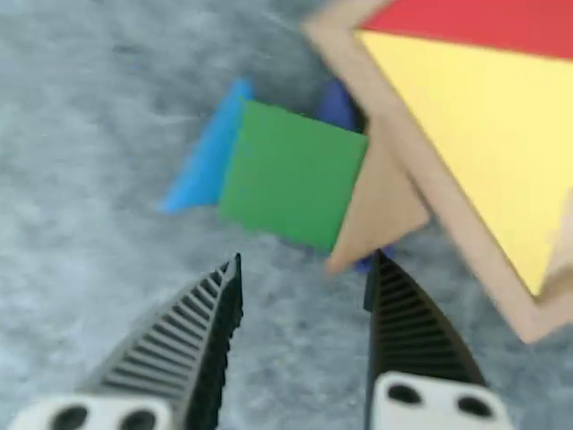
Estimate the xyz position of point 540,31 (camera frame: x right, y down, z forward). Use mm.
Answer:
(70, -51, 111)

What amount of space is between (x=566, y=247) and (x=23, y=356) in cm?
19.7

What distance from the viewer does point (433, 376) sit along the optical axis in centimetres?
8.0

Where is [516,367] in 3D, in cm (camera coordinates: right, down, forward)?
(8.1, 5.4, 14.3)

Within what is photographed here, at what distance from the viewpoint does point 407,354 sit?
3.41 inches

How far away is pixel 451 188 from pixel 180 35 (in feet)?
0.311

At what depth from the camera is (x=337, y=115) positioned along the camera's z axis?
12.0cm

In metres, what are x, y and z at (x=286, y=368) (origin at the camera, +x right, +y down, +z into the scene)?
(0.000, 0.056, 0.149)

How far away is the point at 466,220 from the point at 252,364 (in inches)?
3.52

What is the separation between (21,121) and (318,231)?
0.344 feet

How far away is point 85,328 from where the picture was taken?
15.1 centimetres

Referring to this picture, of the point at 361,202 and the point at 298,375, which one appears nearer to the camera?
the point at 361,202

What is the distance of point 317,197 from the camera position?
118 millimetres

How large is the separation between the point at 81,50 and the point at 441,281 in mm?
139

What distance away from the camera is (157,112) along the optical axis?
0.130 metres

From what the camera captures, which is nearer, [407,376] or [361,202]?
[407,376]

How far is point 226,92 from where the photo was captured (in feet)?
0.418

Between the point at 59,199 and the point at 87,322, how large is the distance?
4.6 cm

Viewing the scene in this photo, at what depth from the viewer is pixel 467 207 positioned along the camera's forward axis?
124 millimetres

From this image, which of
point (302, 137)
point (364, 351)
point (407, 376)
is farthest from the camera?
point (364, 351)

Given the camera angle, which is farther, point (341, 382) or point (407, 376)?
point (341, 382)

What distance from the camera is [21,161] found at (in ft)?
0.451

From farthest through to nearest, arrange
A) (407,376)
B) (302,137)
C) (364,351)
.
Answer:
(364,351), (302,137), (407,376)
